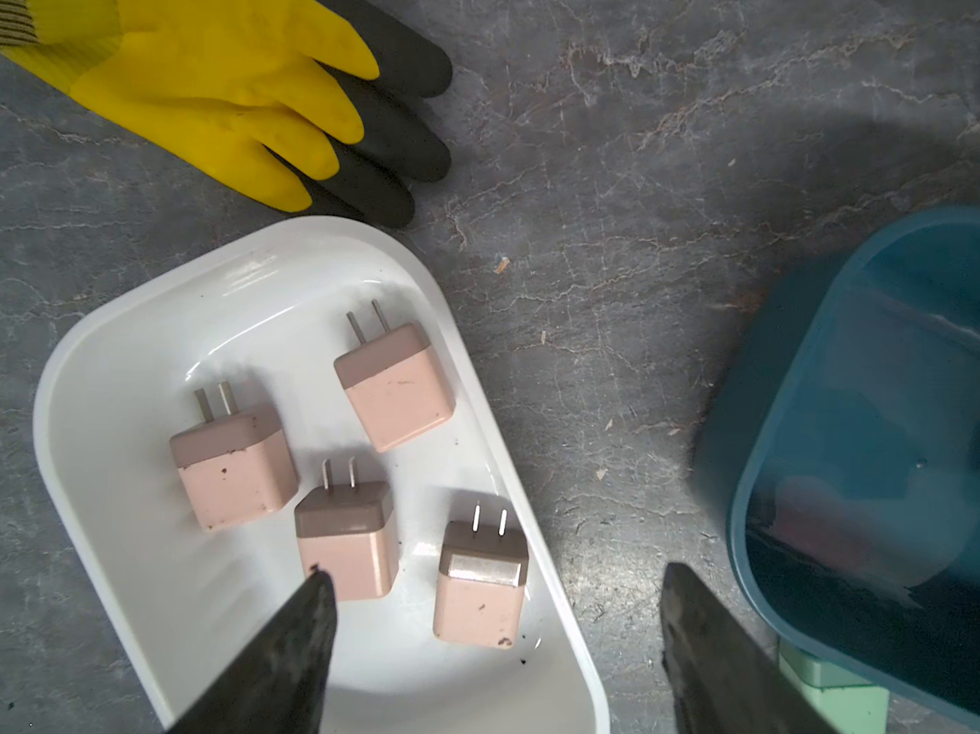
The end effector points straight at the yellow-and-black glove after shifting 12.3 centimetres left and 10.8 centimetres up.
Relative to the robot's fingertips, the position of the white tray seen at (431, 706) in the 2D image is lower.
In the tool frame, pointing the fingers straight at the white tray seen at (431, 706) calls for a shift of 3.0 centimetres left and 17.8 centimetres down.
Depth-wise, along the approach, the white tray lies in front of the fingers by 7.5 centimetres.
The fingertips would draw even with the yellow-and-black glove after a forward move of 17.3 centimetres.
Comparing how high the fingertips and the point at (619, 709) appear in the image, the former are higher.
